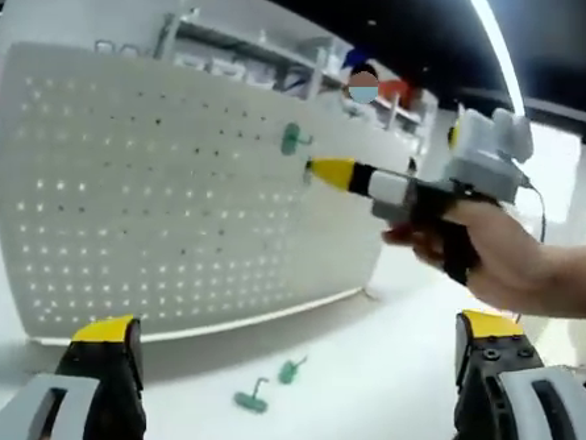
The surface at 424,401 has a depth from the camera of 339 millimetres.
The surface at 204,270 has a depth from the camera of 370 millimetres.
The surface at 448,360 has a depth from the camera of 439 millimetres.
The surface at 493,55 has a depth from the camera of 2507 millimetres.
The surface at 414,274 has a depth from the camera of 818 millimetres.
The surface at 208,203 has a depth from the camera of 336 millimetres.
